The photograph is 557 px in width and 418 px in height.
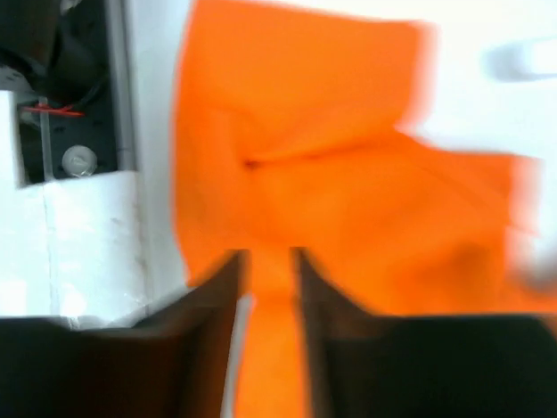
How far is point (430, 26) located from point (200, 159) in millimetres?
247

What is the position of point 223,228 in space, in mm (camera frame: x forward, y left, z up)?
(305, 48, -17)

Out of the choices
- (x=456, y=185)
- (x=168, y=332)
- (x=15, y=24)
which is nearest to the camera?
(x=168, y=332)

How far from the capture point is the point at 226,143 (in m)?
0.317

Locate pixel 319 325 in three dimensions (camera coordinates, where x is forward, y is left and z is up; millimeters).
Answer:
(73, -9, -24)

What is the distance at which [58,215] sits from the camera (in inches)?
13.63

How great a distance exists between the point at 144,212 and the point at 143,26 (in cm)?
18.8

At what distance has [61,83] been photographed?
311 millimetres

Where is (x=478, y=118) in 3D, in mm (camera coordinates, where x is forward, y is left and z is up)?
(314, -181, 82)

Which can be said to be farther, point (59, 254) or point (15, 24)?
point (59, 254)

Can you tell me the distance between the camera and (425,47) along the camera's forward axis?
323 mm

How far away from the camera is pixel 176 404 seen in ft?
0.214

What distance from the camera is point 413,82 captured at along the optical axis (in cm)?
32.0

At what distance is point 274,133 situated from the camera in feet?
1.060

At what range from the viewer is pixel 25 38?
0.796 ft

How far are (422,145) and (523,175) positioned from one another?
9.2 cm

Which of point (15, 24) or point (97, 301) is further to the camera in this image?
point (97, 301)

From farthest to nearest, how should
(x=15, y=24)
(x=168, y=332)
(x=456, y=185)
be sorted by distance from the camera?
(x=456, y=185), (x=15, y=24), (x=168, y=332)

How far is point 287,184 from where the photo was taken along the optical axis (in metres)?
0.310

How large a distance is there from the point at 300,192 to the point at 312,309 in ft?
0.744

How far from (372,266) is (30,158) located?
0.350m

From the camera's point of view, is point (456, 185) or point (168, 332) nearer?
point (168, 332)

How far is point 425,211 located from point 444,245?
33 millimetres
